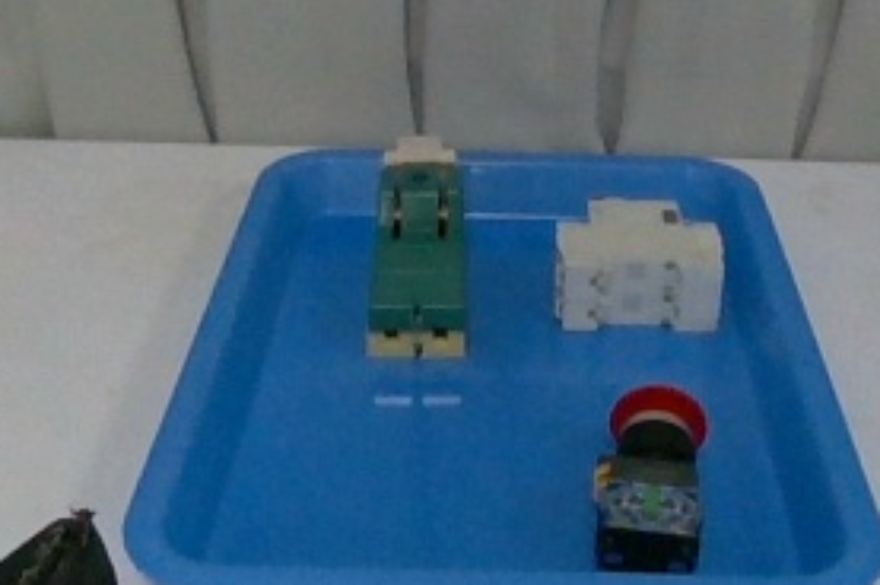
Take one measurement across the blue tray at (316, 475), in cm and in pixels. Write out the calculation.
True size ≈ 26.2 cm
Opposite edges: (178, 379), (829, 387)
Size in pixels = √((829 − 178)² + (387 − 379)²) = 651 px
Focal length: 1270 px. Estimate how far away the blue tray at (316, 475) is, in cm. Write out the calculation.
Distance from the camera = focal length × true size ÷ size in pixels = 1270 × 26.2 ÷ 651 = 51.1 cm
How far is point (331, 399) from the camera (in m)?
0.55
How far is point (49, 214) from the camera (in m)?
0.69
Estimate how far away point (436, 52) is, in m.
0.71
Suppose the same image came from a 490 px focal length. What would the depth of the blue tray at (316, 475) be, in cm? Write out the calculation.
Distance from the camera = focal length × true size ÷ size in pixels = 490 × 26.2 ÷ 651 = 19.7 cm
